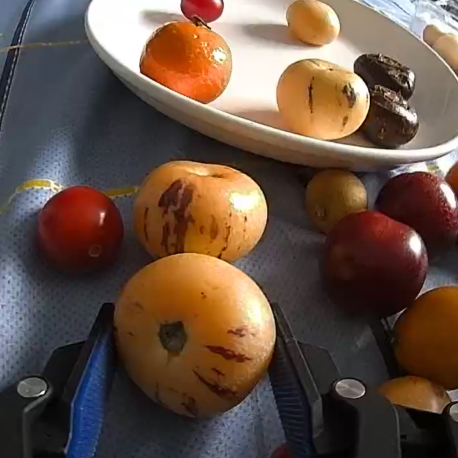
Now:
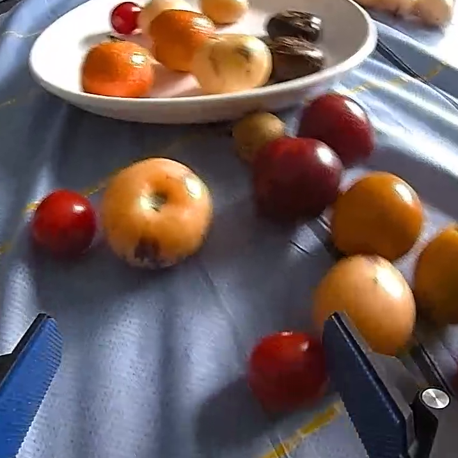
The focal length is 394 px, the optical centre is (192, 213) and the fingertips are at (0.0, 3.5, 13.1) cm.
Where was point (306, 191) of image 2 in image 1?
[385, 284]
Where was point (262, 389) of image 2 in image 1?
out of view
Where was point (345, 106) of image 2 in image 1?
[441, 193]
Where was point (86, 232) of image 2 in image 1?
[106, 245]
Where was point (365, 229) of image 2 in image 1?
[433, 347]
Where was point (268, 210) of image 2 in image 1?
[338, 292]
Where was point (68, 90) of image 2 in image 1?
[121, 62]
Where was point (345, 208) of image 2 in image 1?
[420, 319]
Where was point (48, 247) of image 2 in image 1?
[57, 253]
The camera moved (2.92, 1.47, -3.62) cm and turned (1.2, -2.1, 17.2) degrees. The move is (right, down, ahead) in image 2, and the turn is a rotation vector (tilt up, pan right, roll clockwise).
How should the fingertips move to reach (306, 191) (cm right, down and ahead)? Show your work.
Same point in image 1: (385, 284)
Lens distortion: too large to triangulate
Depth ≈ 15.5 cm
Right of the camera = (x − centre x) × depth / focal length = (306 − 192) × 15.5 / 394 = 4.5 cm
Down from the camera = (y − centre y) × depth / focal length = (191 − 213) × 15.5 / 394 = -0.9 cm
From the fingertips = (right, down, depth) − fingertips = (4.5, -0.9, 15.5) − (0.0, 3.5, 13.1) = (4.5, -4.4, 2.4) cm
Would closing now pinch that exact spot? no
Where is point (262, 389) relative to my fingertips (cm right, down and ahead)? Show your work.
Same point in image 1: out of view, so can't triangulate
Depth ≈ 11.7 cm
Right of the camera ≈ 2.3 cm
Down from the camera ≈ 5.7 cm
From the fingertips = (right, down, depth) − fingertips = (2.3, 5.7, 11.7) − (0.0, 3.5, 13.1) = (2.3, 2.2, -1.4) cm
Would closing now pinch that exact spot? maybe
